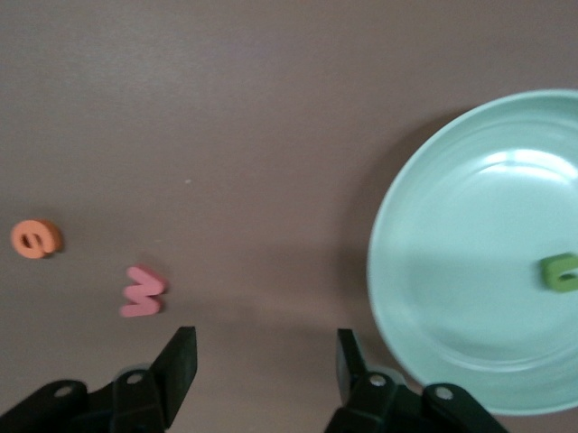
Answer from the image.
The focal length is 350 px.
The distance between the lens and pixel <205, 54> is 21.6 centimeters.
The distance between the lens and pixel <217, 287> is 23.7 centimeters.
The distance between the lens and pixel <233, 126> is 22.2 centimeters.
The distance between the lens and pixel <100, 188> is 22.8 centimeters.
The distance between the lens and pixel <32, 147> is 22.5 centimeters.
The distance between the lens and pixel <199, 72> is 21.7 centimeters.
